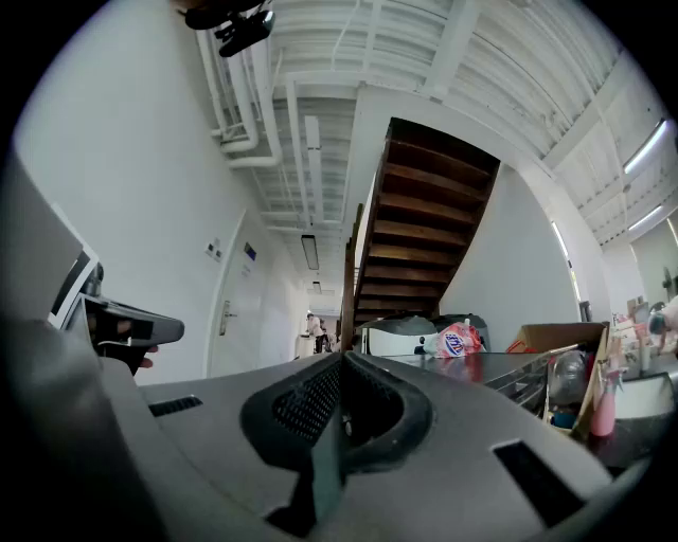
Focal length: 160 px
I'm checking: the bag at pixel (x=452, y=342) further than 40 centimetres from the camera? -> Yes.
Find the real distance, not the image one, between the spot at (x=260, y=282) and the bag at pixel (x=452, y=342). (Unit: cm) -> ~238.5 centimetres.
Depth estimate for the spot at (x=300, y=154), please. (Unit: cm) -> ~125.0 centimetres.
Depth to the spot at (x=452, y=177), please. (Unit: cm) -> ~138.1 centimetres.
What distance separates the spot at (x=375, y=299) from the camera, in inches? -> ~92.6 inches.
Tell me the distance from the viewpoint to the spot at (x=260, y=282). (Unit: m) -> ~2.258 metres.
